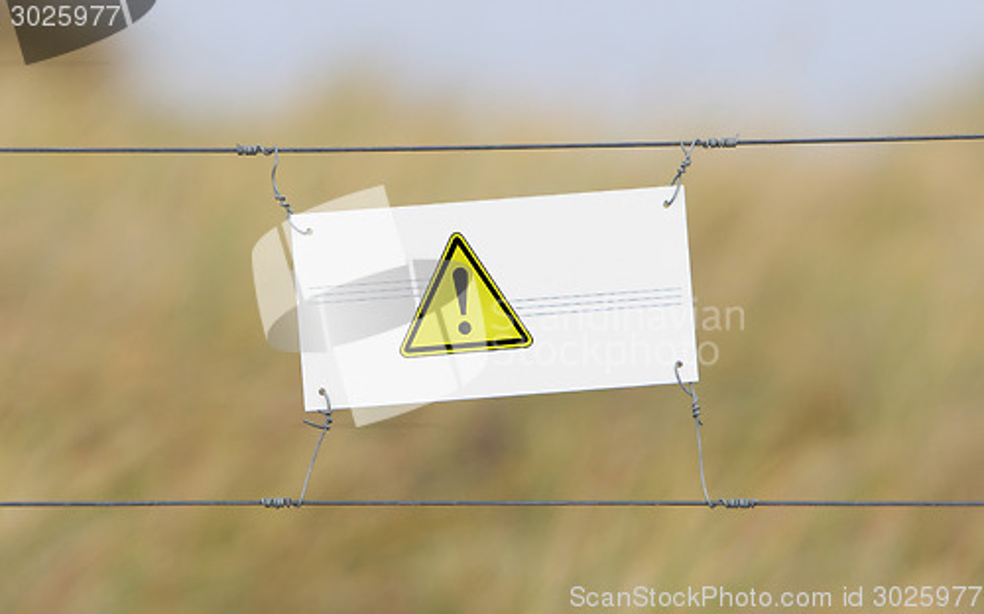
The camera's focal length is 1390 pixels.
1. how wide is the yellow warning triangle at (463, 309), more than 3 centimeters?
Yes.
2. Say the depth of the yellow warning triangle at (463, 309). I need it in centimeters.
83.9 centimeters from the camera.
